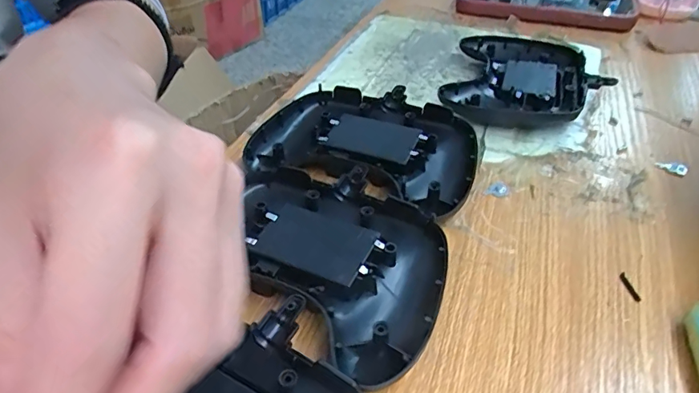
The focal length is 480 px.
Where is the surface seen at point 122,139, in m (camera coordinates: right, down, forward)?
(-0.047, -0.012, 0.101)

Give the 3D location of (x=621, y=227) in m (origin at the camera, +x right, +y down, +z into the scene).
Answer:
(0.139, 0.016, 0.246)

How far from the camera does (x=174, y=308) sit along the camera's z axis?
11.0 cm

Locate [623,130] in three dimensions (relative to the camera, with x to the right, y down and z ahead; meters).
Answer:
(0.178, -0.043, 0.313)

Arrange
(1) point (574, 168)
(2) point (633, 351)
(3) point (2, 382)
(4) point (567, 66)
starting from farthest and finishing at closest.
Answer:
(4) point (567, 66) > (1) point (574, 168) > (2) point (633, 351) > (3) point (2, 382)

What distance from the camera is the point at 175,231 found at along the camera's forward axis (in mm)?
112

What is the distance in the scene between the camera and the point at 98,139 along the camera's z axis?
0.102 meters

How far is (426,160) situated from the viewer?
10.79 inches

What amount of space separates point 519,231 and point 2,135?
0.703 ft

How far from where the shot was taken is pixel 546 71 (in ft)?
1.160

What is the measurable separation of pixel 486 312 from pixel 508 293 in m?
0.016

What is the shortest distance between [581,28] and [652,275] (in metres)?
0.311

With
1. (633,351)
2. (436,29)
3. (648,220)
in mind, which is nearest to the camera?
(633,351)

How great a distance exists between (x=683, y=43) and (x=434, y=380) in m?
0.411

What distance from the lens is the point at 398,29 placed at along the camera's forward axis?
45.2 cm

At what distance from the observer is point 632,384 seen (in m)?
0.178

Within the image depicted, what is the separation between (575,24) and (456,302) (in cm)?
36.7

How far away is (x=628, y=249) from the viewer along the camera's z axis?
232 mm

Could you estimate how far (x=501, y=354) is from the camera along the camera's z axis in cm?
18.9

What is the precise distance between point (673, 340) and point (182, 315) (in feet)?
0.626

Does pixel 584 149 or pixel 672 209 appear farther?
pixel 584 149

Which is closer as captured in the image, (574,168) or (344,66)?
(574,168)

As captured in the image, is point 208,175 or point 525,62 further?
point 525,62
